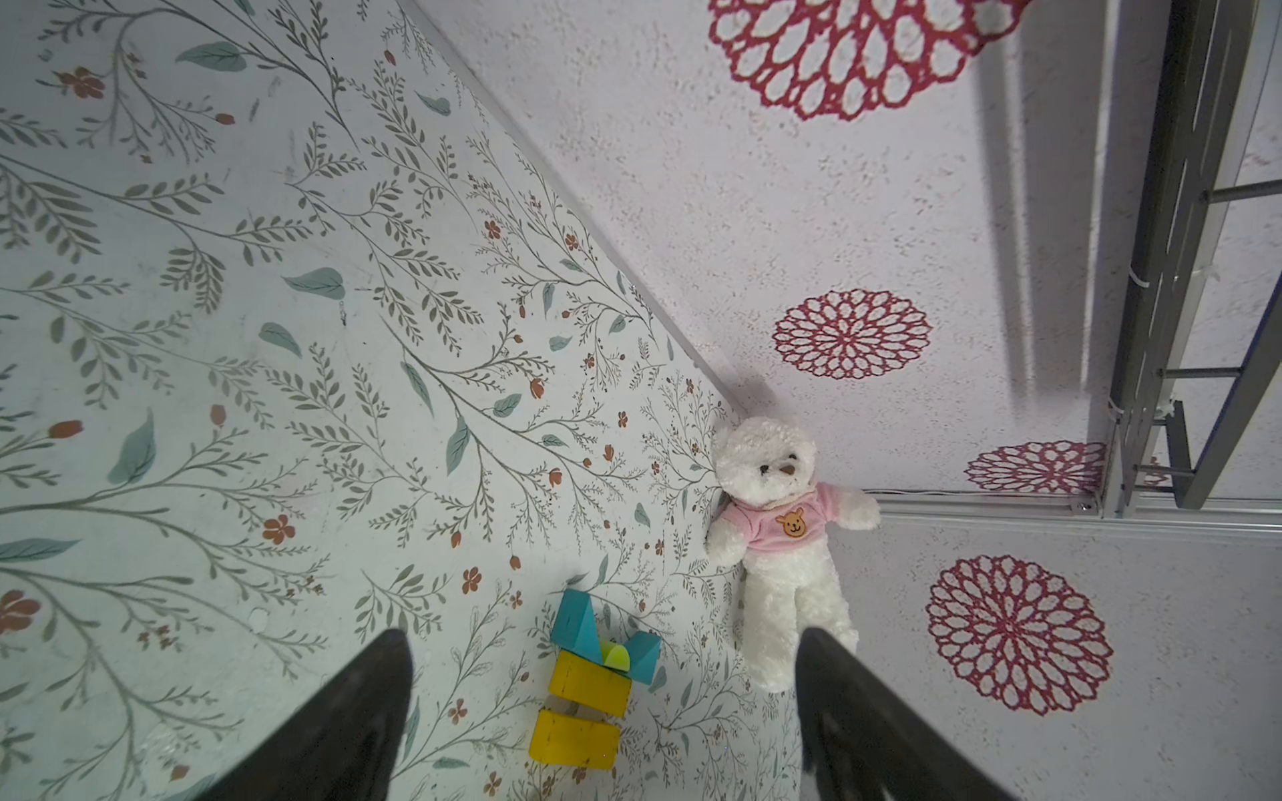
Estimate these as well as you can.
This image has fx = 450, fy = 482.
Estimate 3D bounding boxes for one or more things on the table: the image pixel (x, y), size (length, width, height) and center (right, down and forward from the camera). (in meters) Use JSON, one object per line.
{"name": "yellow block", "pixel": [557, 739], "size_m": [0.088, 0.032, 0.017], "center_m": [-0.053, 0.265, 0.372]}
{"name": "yellow block", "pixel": [575, 679], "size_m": [0.081, 0.029, 0.023], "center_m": [-0.045, 0.229, 0.385]}

